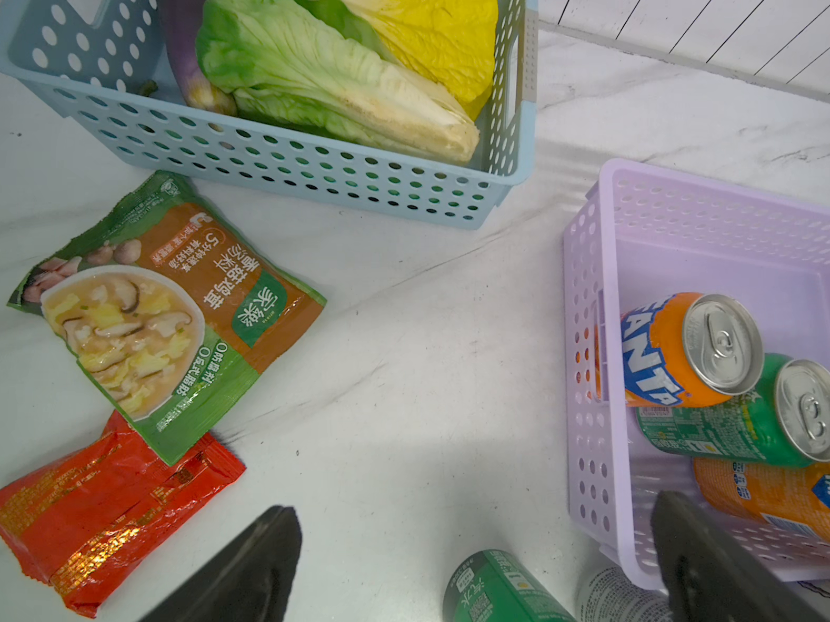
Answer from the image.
**Question:** Left or right: where is the bright green can at x=783, y=426 relative to the jaws?
**Answer:** right

**Question:** Tell me the horizontal and vertical moves to align the end effector with the barcode at x=783, y=524. Give it in cm. Use signs: + is right and up.
**Answer:** 21.6, -13.2

**Question:** how far do I still have to push forward to be even with the corner orange can at x=692, y=349
Give it in cm.
**Answer:** 10.3

**Question:** how much to nudge the hand left or right for the red packet
Give it in cm. Count right as positive.
**Answer:** -19.8

**Question:** does the gripper need to shift left to line up with the corner orange can at x=692, y=349
True or false?
**Answer:** false

**Question:** Given the gripper's current pointing direction, how far ahead of the fingertips is the red packet in cm?
**Answer:** 6.2

